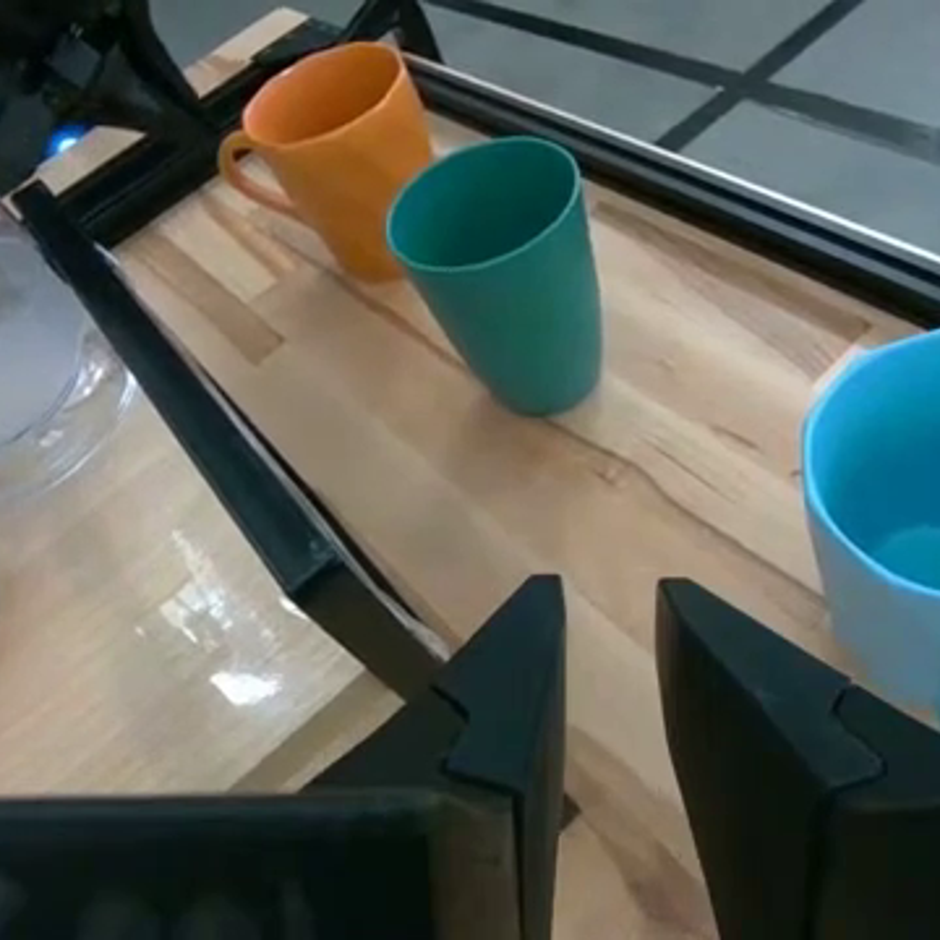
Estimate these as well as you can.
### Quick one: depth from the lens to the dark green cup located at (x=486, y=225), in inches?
About 14.5 in.

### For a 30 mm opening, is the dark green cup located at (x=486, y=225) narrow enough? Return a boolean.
False

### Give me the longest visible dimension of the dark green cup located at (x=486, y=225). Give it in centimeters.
About 11.3 cm.

